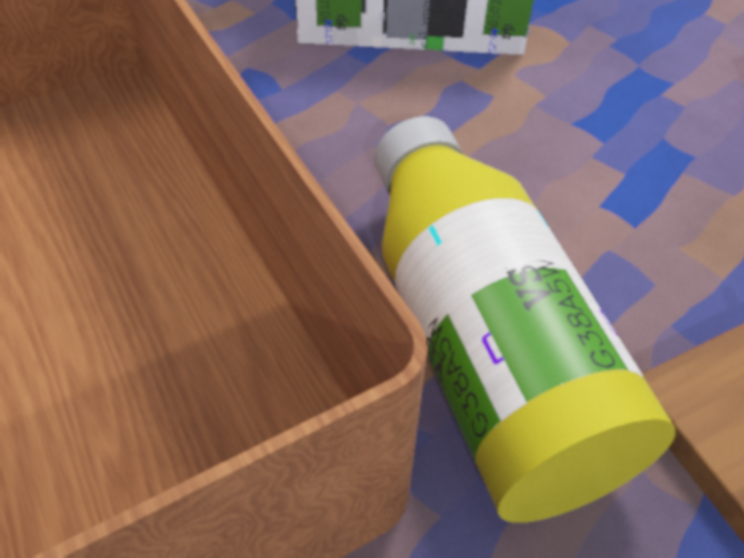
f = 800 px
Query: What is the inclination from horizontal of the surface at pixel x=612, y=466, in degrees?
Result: 90
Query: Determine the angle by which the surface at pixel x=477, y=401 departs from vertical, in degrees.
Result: 27
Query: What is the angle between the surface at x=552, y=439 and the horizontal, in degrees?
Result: 31
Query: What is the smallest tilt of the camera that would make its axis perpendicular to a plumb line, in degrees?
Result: 52
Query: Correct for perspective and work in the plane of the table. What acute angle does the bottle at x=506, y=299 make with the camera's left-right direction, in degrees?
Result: 71
